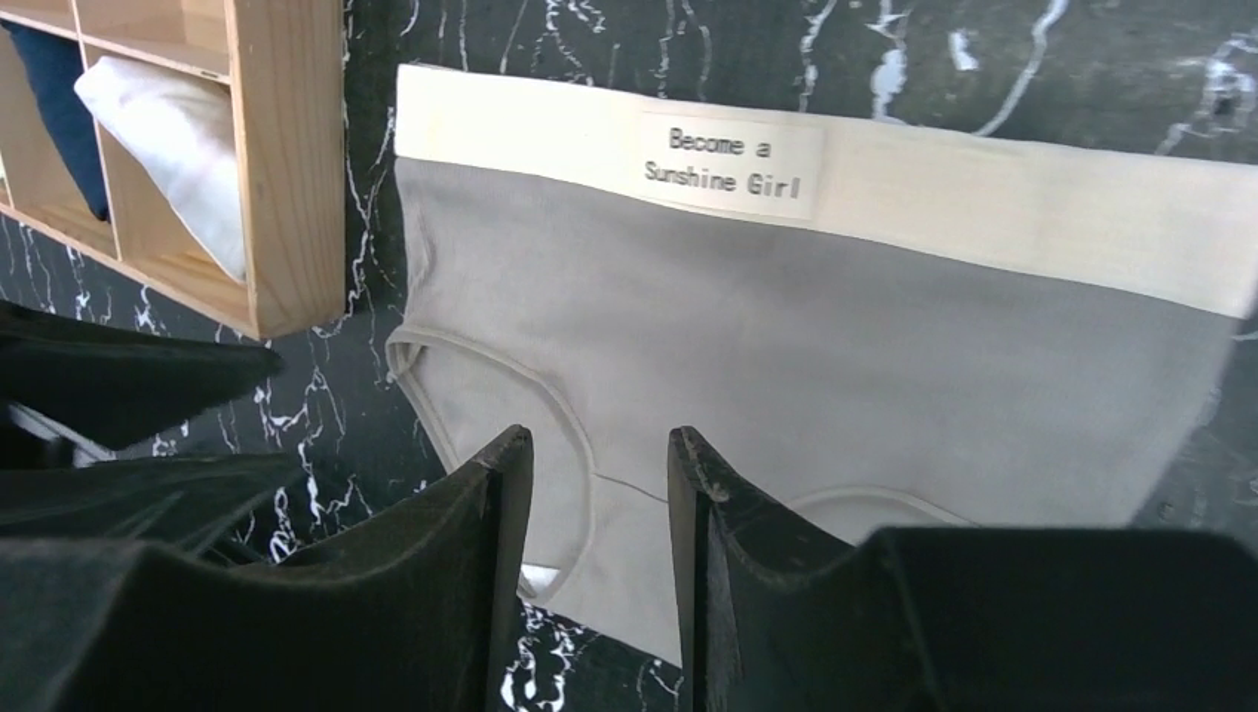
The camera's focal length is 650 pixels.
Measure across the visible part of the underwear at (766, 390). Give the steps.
Actual size ≈ 31.8 cm
Edge pixels: (388, 344), (1183, 441)
Size in pixels = √((1183 − 388)² + (441 − 344)²) = 801 px
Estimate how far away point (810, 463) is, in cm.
23.9
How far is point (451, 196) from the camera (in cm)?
28.1
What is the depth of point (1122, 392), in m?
0.185
